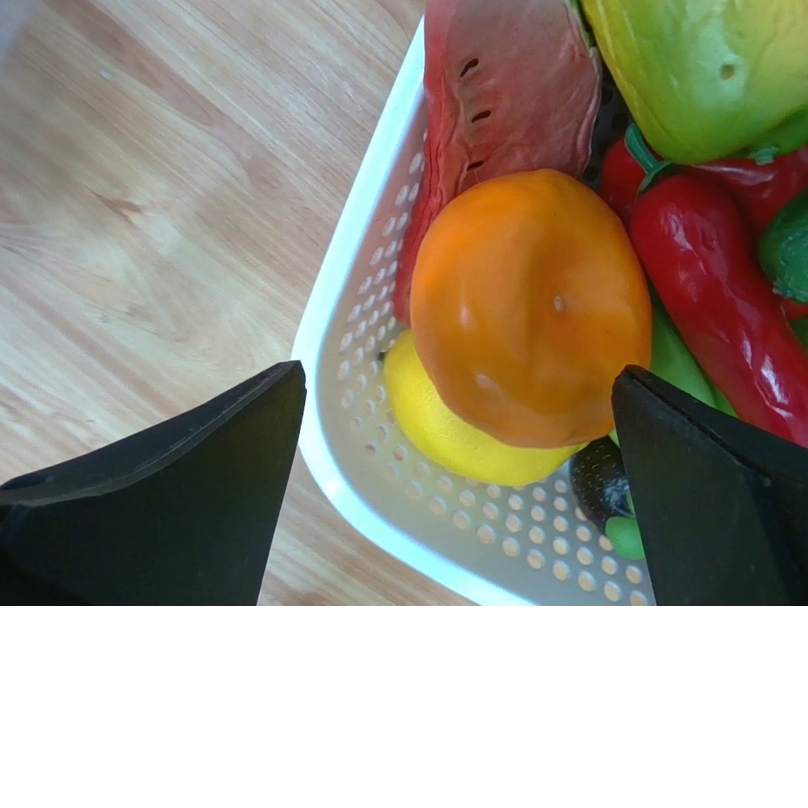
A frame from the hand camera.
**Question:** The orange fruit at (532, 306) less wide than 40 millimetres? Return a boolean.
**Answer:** False

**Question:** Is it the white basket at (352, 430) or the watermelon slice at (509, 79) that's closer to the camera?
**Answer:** Between the watermelon slice at (509, 79) and the white basket at (352, 430), the nearer to the camera turns out to be the watermelon slice.

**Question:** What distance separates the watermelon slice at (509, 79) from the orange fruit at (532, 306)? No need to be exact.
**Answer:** The real-world distance between the watermelon slice at (509, 79) and the orange fruit at (532, 306) is approximately 62 millimetres.

